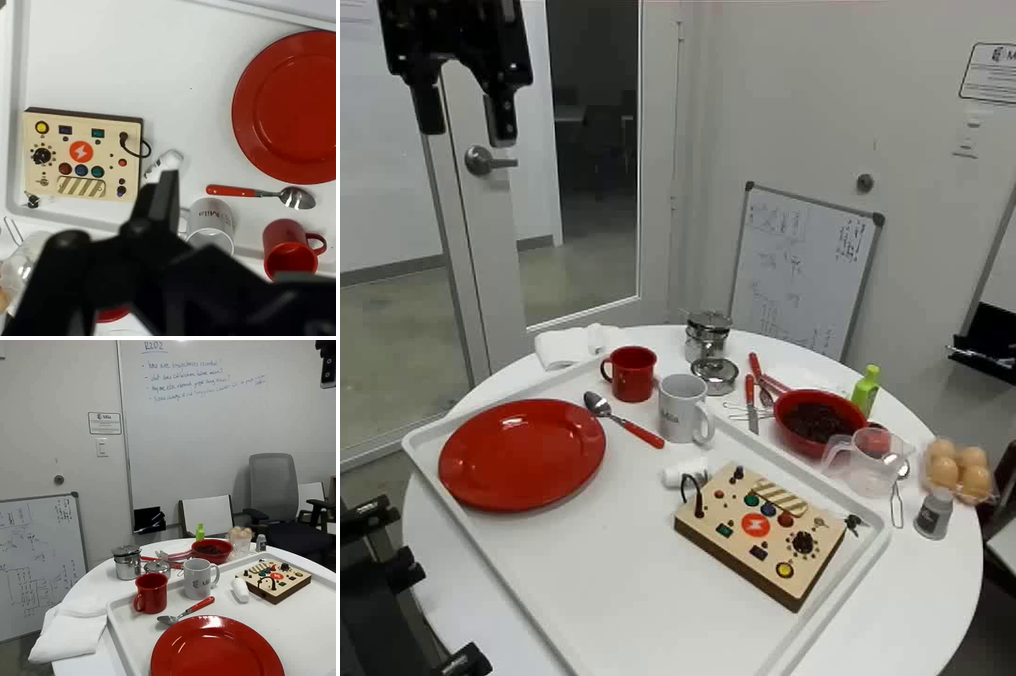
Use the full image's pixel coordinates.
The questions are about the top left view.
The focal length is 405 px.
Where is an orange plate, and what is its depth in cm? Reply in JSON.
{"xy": [313, 107], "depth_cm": 66.4}
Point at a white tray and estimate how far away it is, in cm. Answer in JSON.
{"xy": [117, 60], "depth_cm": 65.2}
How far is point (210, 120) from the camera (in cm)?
68.6
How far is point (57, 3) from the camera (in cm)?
62.3
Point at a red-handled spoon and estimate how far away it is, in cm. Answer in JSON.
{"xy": [233, 191], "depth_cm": 72.4}
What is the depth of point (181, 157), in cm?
69.5
